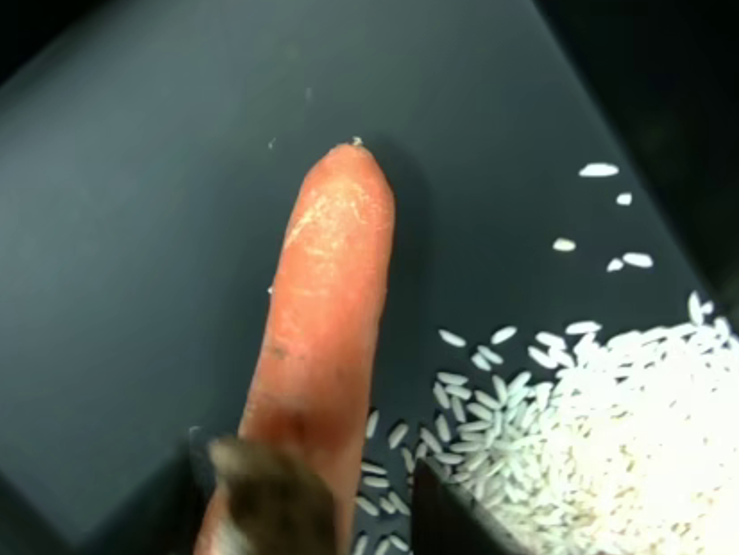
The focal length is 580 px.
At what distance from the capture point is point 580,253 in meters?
0.123

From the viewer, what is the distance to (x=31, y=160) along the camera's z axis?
11.0cm

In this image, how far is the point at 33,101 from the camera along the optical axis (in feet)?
0.352

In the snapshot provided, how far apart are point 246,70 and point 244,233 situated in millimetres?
32

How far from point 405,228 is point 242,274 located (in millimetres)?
35

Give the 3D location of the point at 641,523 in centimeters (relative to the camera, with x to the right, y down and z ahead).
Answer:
(5.7, 5.2, 12.7)

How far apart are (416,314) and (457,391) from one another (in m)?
0.019

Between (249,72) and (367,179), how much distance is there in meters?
0.033

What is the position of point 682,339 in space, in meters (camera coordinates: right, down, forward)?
(0.065, 0.013, 0.128)

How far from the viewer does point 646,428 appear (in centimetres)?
12.9

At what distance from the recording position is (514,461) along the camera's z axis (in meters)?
0.130

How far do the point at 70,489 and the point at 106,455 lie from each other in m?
0.013

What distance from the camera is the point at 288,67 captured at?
0.361ft

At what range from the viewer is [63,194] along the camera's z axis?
0.112 m

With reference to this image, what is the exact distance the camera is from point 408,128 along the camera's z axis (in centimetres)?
11.4

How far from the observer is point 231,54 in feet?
0.357

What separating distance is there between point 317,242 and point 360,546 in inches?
3.03

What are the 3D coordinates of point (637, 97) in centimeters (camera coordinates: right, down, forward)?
(4.9, -3.4, 11.4)
